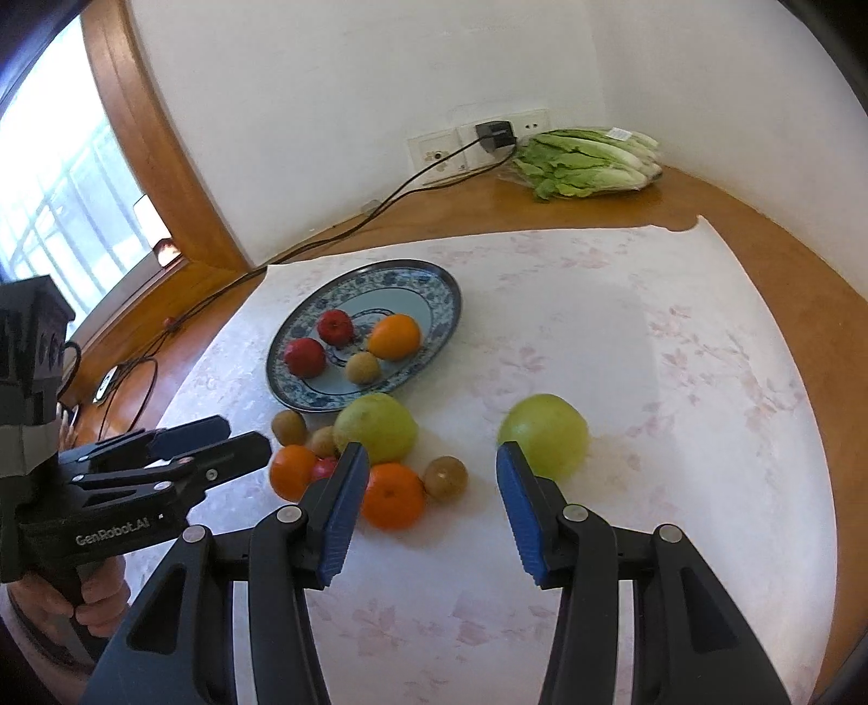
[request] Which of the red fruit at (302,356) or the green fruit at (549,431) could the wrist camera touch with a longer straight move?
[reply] The red fruit
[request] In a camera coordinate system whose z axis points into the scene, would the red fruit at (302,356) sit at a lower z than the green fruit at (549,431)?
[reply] No
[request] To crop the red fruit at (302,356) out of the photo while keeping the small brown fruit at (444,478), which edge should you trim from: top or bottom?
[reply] Top
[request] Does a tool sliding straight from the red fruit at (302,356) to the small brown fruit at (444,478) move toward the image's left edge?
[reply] No
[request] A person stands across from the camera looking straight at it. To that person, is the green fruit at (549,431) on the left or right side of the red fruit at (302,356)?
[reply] Left
